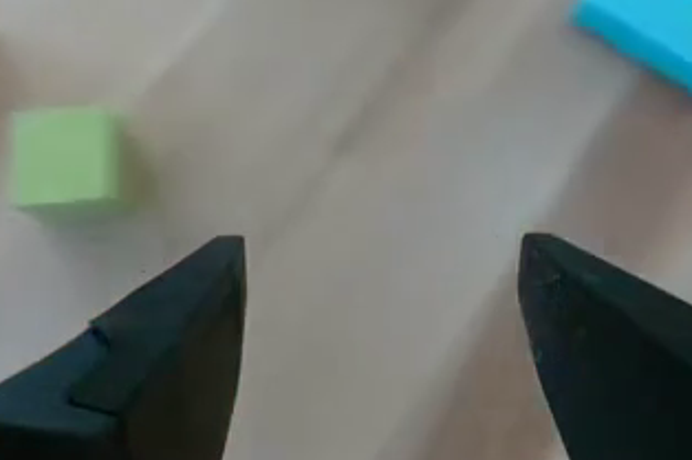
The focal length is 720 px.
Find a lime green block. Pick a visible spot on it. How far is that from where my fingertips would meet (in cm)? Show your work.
Where the fingertips would meet: pixel (393, 272), depth ≈ 11.0 cm
Lime green block: pixel (69, 155), depth ≈ 21.5 cm
Ahead = object depth - fingertip depth = 21.5 - 11.0 = 10.5 cm
Right of the fingertips ≈ -8.8 cm
Down from the fingertips ≈ -1.7 cm
Total distance = √(ahead² + right² + down²) = √(10.5² + (-8.8)² + (-1.7)²) = 13.8 cm
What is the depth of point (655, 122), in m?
0.252
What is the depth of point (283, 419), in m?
0.221
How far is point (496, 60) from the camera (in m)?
0.257
